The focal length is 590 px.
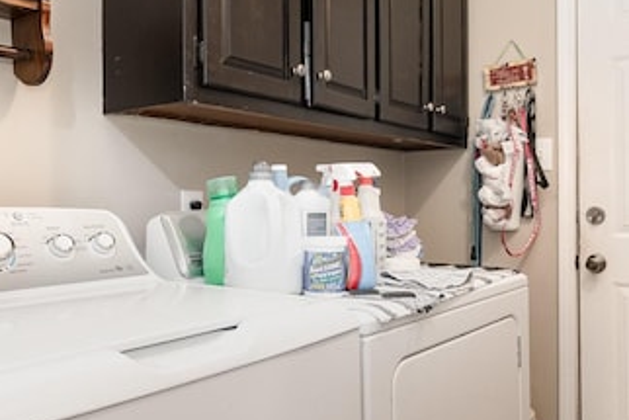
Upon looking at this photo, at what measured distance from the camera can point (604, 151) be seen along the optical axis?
7.70ft

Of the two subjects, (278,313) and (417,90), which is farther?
(417,90)

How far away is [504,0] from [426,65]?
24.8 inches

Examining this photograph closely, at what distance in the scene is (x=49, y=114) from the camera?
1.37m

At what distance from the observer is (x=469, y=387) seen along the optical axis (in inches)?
53.9

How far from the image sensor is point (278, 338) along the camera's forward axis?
0.85 metres

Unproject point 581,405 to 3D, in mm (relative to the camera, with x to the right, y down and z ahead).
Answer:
(1078, 790, 2408)

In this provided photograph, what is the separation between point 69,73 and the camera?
1.41 metres

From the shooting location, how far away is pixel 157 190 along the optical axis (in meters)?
1.60

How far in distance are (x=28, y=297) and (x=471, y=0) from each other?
89.9 inches

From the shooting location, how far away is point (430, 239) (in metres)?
2.75

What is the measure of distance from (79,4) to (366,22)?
85 cm

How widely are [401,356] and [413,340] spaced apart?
0.05 meters

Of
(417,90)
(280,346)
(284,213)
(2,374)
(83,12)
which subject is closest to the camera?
(2,374)

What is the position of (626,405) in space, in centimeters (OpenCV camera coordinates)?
(121, 76, 232)

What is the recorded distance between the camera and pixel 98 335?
74 cm

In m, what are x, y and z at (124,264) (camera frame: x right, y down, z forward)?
(-0.40, 0.12, 1.24)

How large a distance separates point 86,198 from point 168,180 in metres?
0.25

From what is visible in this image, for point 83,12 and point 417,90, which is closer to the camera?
point 83,12

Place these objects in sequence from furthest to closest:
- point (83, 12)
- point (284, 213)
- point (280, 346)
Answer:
point (83, 12) > point (284, 213) > point (280, 346)

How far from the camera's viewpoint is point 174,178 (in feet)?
5.40

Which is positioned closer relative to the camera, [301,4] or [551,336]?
[301,4]

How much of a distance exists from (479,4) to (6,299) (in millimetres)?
2304
